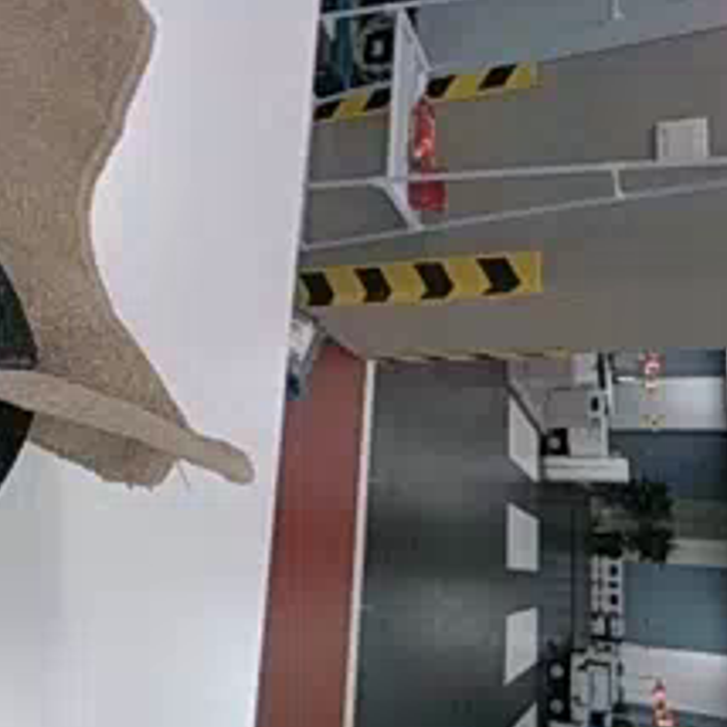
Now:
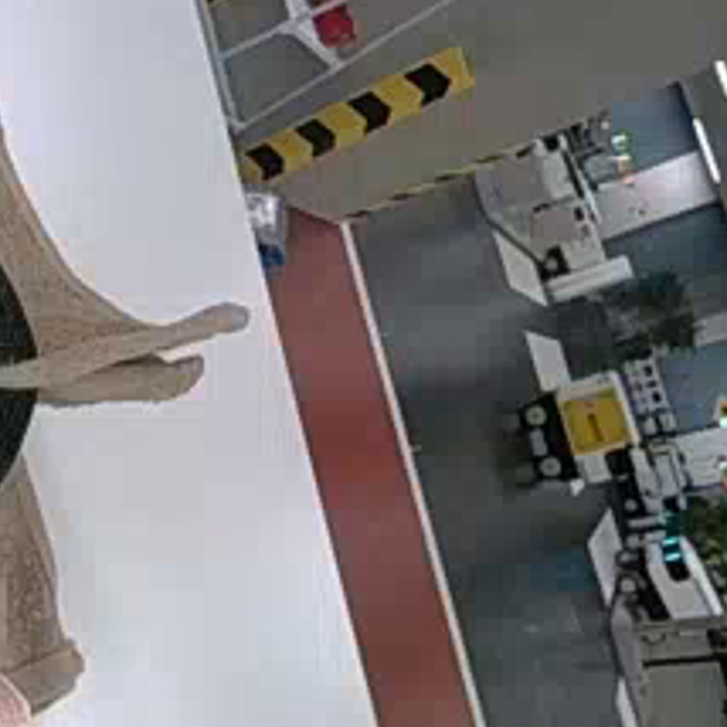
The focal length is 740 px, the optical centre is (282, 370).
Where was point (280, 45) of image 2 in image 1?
[368, 194]
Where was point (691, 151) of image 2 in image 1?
[717, 375]
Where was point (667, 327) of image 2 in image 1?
[644, 535]
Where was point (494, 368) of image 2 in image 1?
[467, 527]
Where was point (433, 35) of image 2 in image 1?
[518, 236]
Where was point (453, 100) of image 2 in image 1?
[517, 298]
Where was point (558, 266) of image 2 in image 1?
[560, 446]
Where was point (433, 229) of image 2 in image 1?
[453, 382]
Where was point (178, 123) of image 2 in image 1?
[231, 421]
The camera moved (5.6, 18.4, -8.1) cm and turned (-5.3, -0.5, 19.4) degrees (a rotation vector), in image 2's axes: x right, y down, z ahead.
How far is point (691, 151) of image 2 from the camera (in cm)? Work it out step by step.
Same point in image 1: (717, 375)
Lens distortion: small
Without the rotation = (717, 375) rotated by (5.3, 0.5, -19.4) degrees = (696, 159)
Disparity in y = 159 - 151 = 8 px, too small to triangulate
Depth ≈ 1159.2 cm
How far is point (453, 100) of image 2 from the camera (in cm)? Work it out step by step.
Same point in image 1: (517, 298)
Lens distortion: small
Without the rotation = (517, 298) rotated by (5.3, 0.5, -19.4) degrees = (479, 152)
Disparity in y = 152 - 100 = 52 px
Pixels from centre = 152 - 370 = -218 px
Depth = (focal length * move down - pixels from centre * move ahead) / disparity = (740 * 18.4 - (-218) * (-8.1)) / 52 = (13616 - 1765.8) / 52 = 11850.2 / 52 = 227.9 cm
